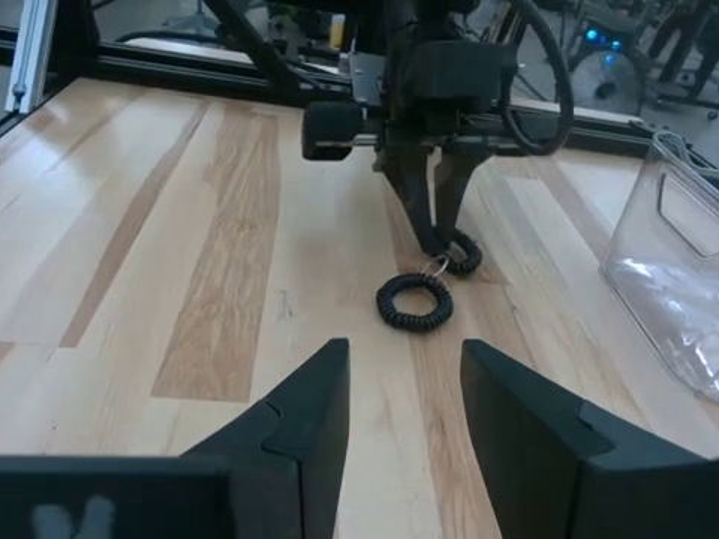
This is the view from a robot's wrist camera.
Distance between end-effector fingertips and the black coil located at (x=412, y=322)? Answer in millimeters. Number only.

184

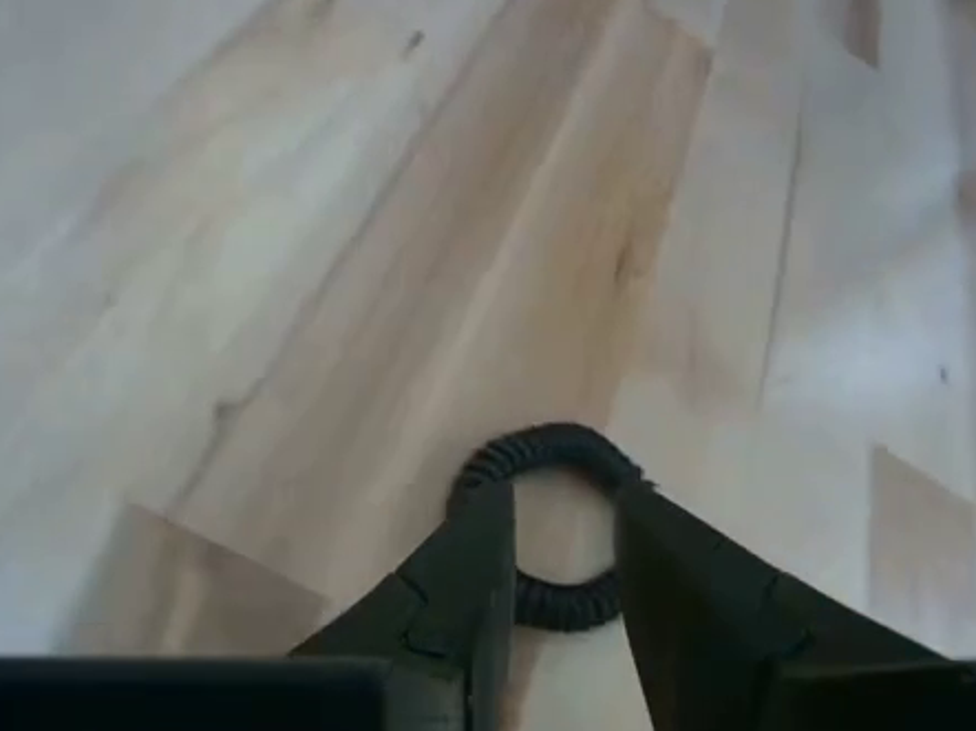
Distance between end-effector fingertips and the black coiled keychain located at (x=559, y=445)? Answer in millimeters. Number only.

55

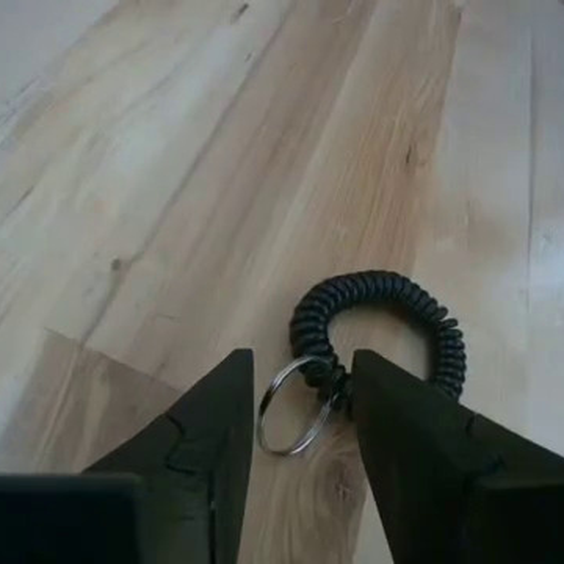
Distance between end-effector fingertips and the black spring keychain located at (x=376, y=289)? Answer in millimeters. Number only.

47

